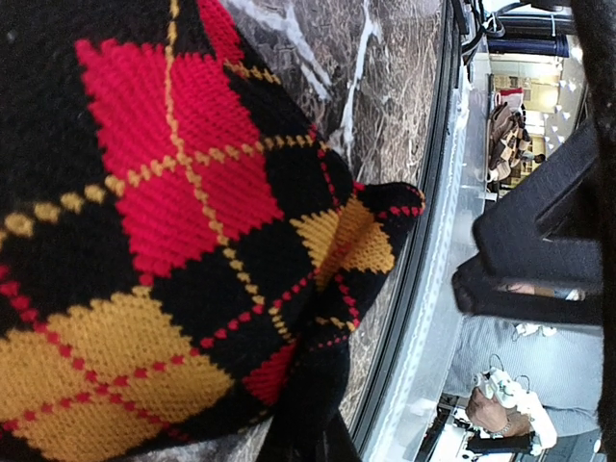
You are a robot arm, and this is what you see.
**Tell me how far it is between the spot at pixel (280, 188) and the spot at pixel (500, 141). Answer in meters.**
0.613 meters.

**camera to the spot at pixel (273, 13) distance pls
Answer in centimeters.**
7.3 centimeters.

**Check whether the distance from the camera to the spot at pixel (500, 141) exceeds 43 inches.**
Nope.

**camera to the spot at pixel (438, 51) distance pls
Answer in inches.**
8.3 inches.

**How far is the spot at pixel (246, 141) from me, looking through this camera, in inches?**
2.4 inches.

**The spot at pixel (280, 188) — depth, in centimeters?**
6.9 centimeters.

